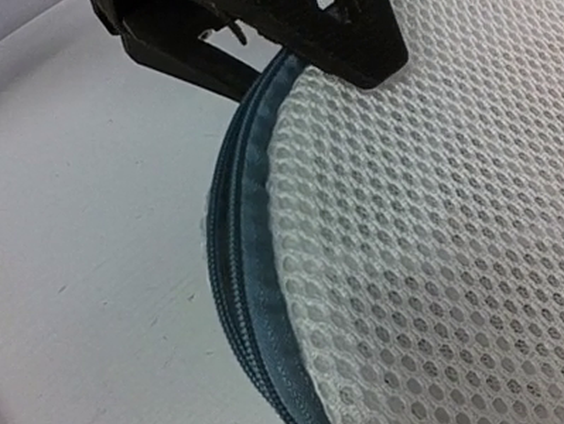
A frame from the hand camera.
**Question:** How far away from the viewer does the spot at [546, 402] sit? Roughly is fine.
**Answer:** 0.07 m

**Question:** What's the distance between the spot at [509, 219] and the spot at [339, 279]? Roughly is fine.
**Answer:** 0.04 m

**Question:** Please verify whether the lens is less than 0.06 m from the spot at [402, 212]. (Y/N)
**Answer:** N

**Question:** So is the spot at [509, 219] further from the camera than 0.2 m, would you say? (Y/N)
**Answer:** N

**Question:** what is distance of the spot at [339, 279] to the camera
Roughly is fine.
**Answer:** 0.09 m

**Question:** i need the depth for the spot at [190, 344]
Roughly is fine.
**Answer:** 0.23 m

